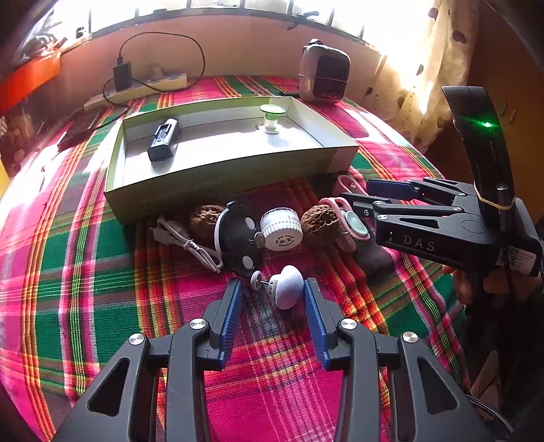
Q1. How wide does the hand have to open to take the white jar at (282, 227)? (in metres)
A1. About 0.03 m.

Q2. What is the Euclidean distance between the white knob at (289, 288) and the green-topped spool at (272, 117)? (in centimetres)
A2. Somewhere around 22 cm.

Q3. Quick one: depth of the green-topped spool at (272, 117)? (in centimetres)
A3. Close to 24 cm.

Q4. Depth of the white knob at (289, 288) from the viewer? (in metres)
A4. It's roughly 0.11 m from the lens.

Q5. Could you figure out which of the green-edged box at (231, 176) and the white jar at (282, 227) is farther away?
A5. The green-edged box, I'd say.

